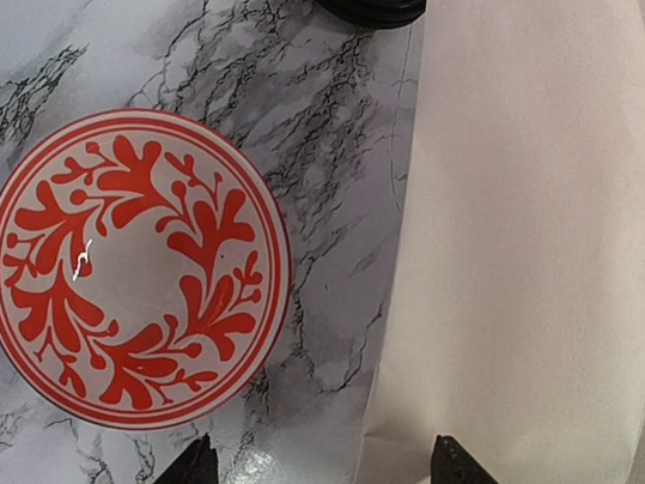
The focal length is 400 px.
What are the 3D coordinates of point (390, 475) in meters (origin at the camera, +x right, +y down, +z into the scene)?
(0.019, 0.063, 0.096)

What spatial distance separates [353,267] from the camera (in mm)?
219

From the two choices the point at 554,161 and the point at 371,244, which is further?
the point at 371,244

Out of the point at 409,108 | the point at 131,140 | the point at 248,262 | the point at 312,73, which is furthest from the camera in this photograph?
the point at 409,108

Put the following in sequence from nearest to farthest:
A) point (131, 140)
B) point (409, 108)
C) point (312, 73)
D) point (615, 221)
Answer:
point (615, 221) → point (131, 140) → point (312, 73) → point (409, 108)

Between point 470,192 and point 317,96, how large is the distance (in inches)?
5.55

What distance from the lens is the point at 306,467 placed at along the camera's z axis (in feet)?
0.666

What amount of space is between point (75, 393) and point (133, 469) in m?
0.079

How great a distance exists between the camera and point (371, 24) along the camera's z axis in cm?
21.5

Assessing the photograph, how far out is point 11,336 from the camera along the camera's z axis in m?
0.112

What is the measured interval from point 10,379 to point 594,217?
0.827ft

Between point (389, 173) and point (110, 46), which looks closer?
point (110, 46)

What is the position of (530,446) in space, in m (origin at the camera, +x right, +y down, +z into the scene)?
(0.059, 0.058, 0.094)

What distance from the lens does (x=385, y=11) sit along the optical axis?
208mm

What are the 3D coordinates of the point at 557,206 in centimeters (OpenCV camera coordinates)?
(6.5, -1.0, 10.0)

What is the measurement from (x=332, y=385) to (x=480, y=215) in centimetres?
14.3

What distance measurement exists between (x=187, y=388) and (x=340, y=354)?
95 millimetres

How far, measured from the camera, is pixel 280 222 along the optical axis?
0.146 m

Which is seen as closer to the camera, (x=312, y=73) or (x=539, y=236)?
(x=539, y=236)

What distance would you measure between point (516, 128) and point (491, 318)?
5.3 cm

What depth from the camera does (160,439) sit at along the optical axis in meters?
0.178

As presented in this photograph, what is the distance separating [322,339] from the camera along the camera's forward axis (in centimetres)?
21.1

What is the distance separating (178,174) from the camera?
160mm
